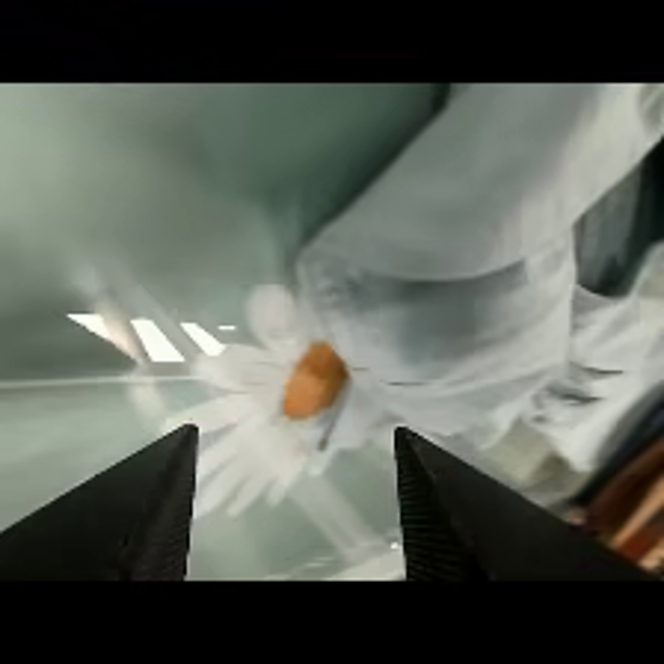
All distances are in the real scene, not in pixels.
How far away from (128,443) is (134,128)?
8.4 cm

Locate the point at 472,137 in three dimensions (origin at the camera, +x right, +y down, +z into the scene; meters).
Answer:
(0.048, -0.060, 0.209)

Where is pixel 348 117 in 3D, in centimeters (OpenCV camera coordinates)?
(0.9, -5.4, 16.9)

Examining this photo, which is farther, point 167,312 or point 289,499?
point 289,499

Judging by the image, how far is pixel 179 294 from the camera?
0.166 m

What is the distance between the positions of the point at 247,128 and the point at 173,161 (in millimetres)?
19

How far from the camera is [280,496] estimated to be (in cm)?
26.4

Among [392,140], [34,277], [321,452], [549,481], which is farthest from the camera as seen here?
[549,481]

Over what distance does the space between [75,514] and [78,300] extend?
0.075m

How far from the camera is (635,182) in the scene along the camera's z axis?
0.305 m

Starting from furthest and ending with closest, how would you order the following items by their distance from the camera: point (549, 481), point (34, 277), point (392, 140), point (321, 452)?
point (549, 481) > point (321, 452) > point (392, 140) > point (34, 277)

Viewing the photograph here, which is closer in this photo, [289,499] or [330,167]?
[330,167]

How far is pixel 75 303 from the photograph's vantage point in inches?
5.77

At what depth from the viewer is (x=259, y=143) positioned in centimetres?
15.7

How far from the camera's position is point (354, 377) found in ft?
0.813

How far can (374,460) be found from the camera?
0.306 metres

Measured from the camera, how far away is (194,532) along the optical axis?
236mm

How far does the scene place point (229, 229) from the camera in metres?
0.165

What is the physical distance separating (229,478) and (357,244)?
3.42 inches

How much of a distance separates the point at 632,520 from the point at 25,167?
28.96 inches

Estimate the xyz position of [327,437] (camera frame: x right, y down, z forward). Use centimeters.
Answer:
(0.7, 3.4, 26.2)

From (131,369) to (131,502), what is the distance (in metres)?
0.088

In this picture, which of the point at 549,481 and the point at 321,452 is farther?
the point at 549,481
